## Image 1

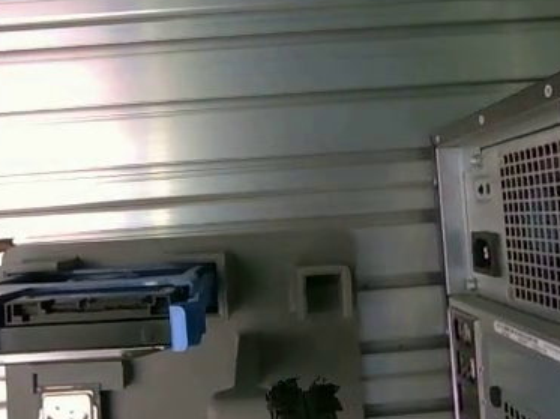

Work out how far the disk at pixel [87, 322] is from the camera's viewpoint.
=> about 21.8 cm
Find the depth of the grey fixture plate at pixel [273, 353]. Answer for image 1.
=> about 36.9 cm
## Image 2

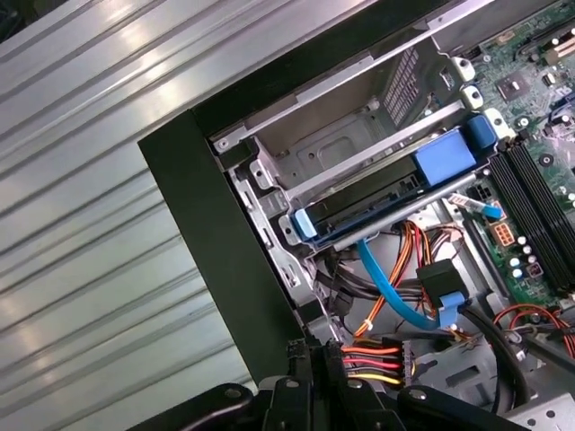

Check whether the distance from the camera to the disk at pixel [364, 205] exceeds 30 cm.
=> no
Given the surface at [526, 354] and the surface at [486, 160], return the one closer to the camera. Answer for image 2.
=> the surface at [486, 160]
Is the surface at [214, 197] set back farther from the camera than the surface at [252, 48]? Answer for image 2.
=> no
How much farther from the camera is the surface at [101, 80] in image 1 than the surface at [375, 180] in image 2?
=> 17.3 cm
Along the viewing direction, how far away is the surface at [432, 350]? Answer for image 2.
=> about 33.5 cm
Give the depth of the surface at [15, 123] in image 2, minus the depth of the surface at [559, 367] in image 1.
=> 16.2 cm
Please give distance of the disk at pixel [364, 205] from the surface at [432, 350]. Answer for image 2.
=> about 21.2 cm
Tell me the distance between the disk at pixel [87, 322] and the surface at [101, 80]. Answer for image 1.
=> about 20.3 cm
